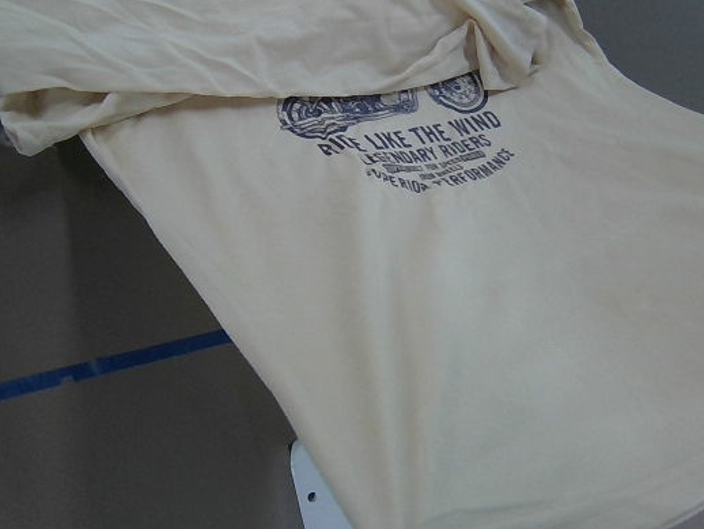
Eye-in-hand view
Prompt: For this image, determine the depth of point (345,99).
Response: Approx. 43.4 centimetres.

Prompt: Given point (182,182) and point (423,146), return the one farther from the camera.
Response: Point (423,146).

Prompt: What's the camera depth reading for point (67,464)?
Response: Approx. 37.2 centimetres.

